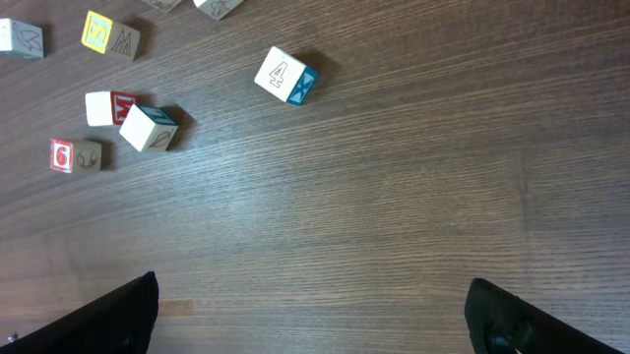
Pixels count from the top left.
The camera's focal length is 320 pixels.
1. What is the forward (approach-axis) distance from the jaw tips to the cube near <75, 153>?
It's 208 millimeters.
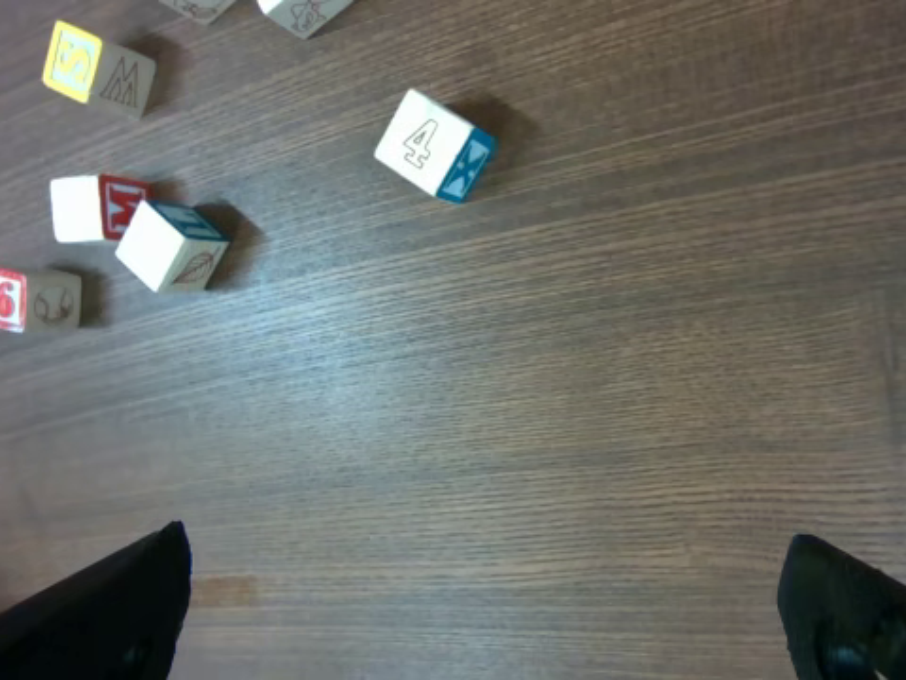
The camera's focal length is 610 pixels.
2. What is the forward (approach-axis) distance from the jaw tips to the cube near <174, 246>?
It's 188 millimeters.
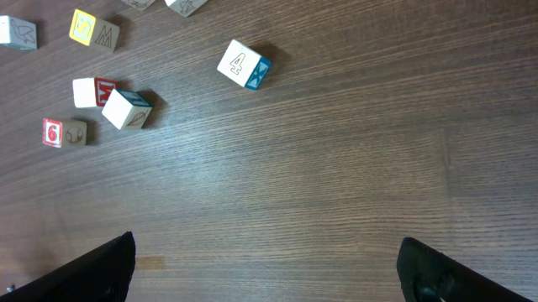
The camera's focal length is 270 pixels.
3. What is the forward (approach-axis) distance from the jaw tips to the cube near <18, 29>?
It's 273 millimeters.
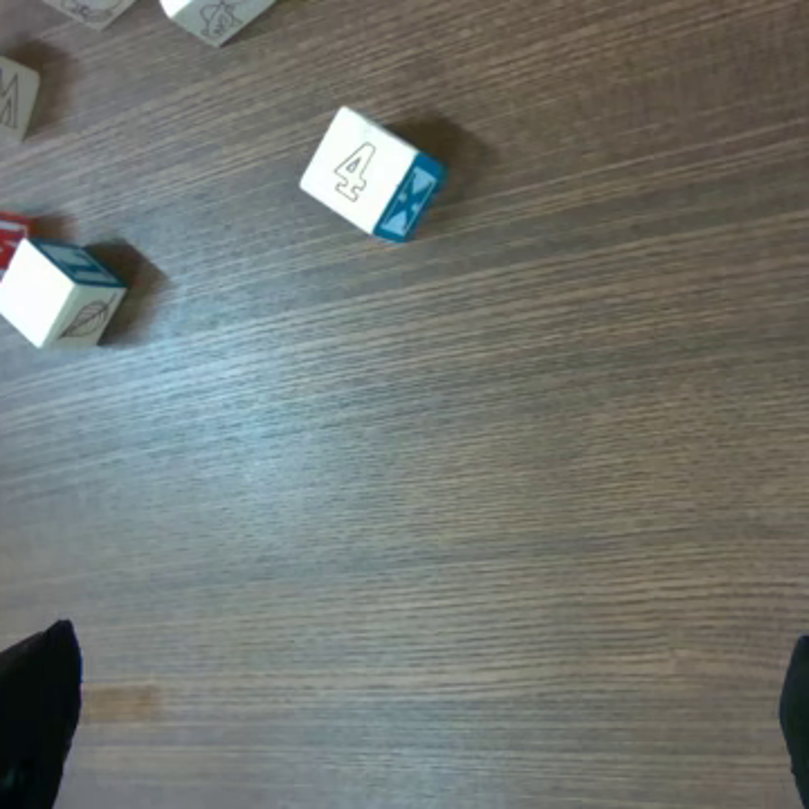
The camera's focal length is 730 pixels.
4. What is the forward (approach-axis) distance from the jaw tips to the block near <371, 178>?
It's 165 millimeters.
